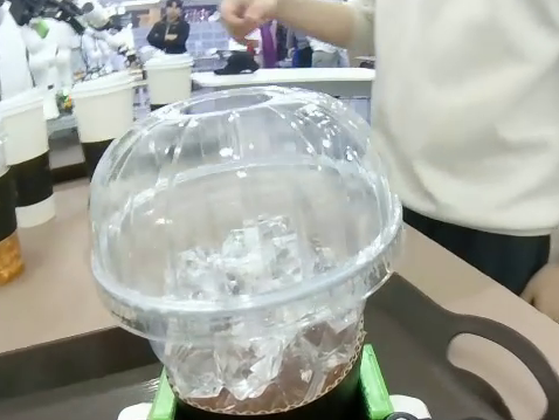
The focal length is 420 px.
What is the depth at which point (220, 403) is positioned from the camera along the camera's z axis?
9.3 cm

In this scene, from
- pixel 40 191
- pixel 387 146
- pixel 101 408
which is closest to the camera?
pixel 101 408

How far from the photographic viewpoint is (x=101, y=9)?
187.4 centimetres

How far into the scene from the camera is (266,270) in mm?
82

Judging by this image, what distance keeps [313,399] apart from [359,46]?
2.248ft

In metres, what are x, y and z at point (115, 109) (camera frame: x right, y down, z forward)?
(-0.209, -0.129, 0.501)

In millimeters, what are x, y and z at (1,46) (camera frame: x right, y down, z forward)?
(-1759, -1053, 2118)

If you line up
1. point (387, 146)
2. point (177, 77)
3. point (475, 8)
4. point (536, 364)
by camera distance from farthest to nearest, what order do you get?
point (177, 77)
point (387, 146)
point (475, 8)
point (536, 364)

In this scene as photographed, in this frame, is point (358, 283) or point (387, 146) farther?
point (387, 146)

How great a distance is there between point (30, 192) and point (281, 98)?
1.654 ft

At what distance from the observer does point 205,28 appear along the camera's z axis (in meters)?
5.484

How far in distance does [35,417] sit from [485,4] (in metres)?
0.558

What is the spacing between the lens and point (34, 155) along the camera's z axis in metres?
0.474

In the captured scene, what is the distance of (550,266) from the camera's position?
1.521ft

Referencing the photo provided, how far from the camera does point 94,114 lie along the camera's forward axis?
0.491 m

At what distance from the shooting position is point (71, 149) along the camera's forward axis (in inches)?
33.30

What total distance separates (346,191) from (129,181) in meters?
0.048

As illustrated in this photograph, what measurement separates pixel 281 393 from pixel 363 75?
2494 mm

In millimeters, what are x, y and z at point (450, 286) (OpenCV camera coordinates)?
(152, 67, 350)

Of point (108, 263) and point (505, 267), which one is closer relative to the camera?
point (108, 263)

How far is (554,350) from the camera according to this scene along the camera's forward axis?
0.847ft

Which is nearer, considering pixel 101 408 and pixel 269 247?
pixel 269 247

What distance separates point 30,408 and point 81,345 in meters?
0.059
